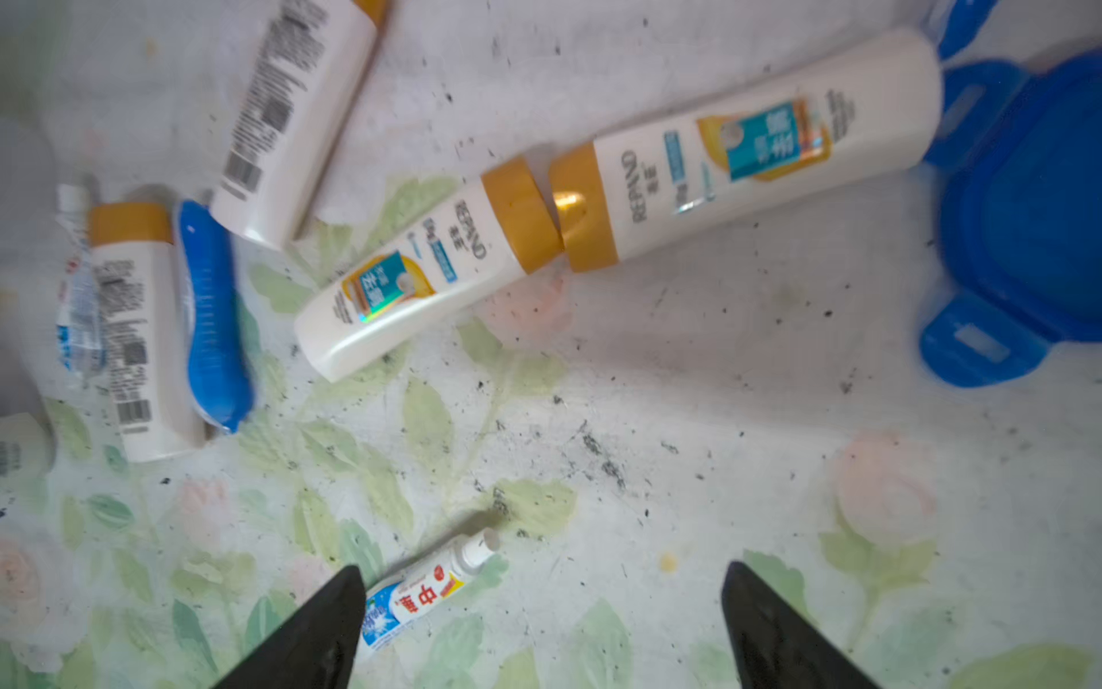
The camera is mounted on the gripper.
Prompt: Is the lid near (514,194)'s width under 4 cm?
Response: Yes.

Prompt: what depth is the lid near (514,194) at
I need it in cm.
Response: 14.6

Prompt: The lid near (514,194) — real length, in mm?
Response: 39

